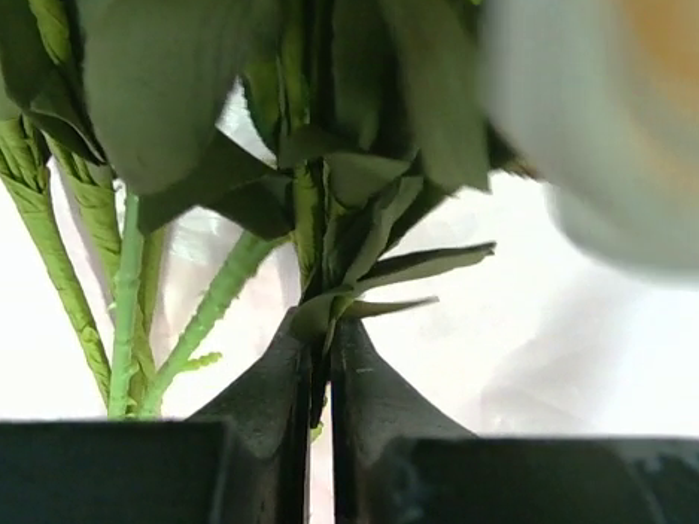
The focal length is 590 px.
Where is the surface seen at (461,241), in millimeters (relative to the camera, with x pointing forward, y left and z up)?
(163, -31, 6)

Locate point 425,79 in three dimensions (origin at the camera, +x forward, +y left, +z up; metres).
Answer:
(0.084, -0.011, 0.026)

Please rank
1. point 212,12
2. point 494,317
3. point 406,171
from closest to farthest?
point 212,12 < point 406,171 < point 494,317

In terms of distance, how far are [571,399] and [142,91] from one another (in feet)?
0.58

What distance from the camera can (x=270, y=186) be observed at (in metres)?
0.11

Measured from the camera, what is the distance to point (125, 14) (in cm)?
7.1

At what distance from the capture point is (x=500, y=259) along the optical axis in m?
0.17

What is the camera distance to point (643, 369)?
190mm

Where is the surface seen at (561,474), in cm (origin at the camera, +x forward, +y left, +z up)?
(3.3, -1.2, -1.2)

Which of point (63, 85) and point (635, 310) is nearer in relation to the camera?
point (63, 85)

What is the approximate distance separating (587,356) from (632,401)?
2.8 centimetres

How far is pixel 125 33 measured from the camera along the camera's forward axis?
0.234ft

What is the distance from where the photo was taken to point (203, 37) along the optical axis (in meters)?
0.07

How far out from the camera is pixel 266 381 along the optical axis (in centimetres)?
9.5

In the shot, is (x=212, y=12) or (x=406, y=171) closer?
(x=212, y=12)

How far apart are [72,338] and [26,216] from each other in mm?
67

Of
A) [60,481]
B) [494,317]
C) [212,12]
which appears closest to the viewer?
[60,481]

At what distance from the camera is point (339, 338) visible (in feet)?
0.39

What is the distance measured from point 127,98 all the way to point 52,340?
14.3cm

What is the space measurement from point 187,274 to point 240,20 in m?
0.11

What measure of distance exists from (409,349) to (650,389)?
3.21 inches

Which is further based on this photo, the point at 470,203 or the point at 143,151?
the point at 470,203

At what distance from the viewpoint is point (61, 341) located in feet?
0.62
